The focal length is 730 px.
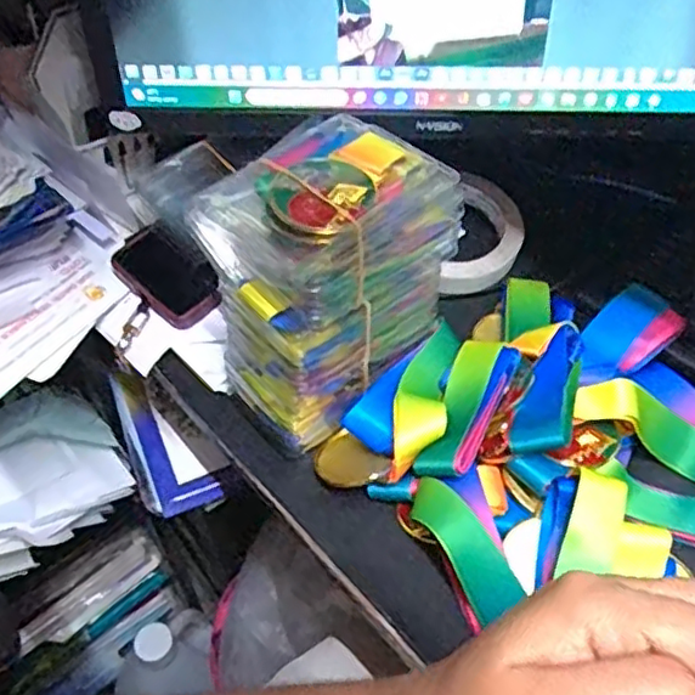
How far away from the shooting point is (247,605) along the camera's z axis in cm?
63.1

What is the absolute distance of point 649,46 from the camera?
1.441 ft

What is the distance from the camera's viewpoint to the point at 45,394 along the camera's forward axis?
2.041 feet

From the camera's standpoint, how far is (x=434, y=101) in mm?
470

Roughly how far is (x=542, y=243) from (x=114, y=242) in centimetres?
30.2

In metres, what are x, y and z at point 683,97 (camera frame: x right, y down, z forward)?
(0.210, -0.156, 0.457)

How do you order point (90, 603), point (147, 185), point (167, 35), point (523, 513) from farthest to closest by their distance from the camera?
point (90, 603) → point (147, 185) → point (167, 35) → point (523, 513)

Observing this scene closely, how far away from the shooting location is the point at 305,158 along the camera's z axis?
1.163ft

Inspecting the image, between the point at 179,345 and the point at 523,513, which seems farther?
the point at 179,345

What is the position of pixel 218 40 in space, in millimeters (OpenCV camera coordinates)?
(-81, -193, 460)

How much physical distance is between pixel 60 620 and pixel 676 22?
782 millimetres

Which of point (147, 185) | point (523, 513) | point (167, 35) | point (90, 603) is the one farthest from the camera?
point (90, 603)

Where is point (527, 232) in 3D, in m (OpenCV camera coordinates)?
(0.124, -0.079, 0.503)

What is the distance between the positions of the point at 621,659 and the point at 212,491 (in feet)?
1.29

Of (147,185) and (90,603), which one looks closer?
(147,185)

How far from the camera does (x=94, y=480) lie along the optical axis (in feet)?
1.99

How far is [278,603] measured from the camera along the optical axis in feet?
1.92

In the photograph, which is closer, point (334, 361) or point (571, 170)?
point (334, 361)

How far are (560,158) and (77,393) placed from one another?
1.455 feet

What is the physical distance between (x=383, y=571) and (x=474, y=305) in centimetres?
19.5

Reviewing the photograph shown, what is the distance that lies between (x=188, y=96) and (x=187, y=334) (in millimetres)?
158

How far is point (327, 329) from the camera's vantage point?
1.164 ft

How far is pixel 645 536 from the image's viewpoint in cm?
34.6
